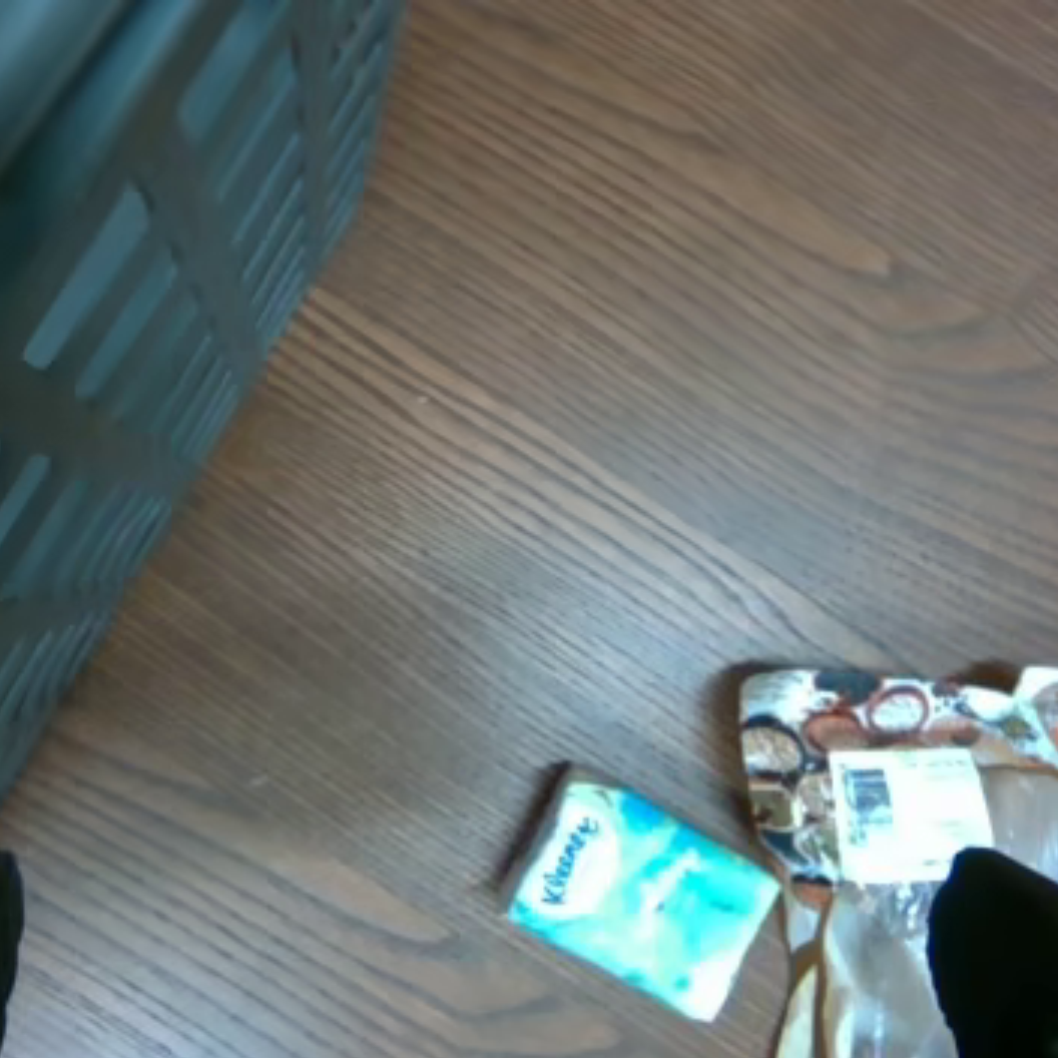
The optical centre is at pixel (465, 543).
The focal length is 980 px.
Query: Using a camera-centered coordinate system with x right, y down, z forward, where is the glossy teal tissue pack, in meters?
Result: 0.052, 0.108, 0.305
